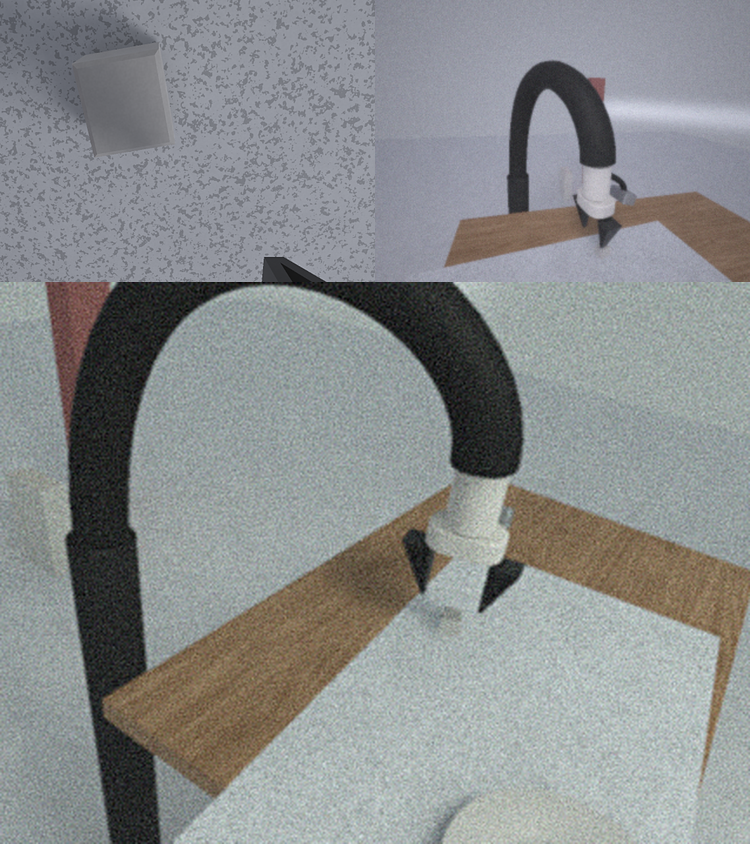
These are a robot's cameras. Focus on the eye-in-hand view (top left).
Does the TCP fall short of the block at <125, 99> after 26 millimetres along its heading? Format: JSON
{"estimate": true}
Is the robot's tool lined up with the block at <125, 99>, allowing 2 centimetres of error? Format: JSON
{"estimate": false}
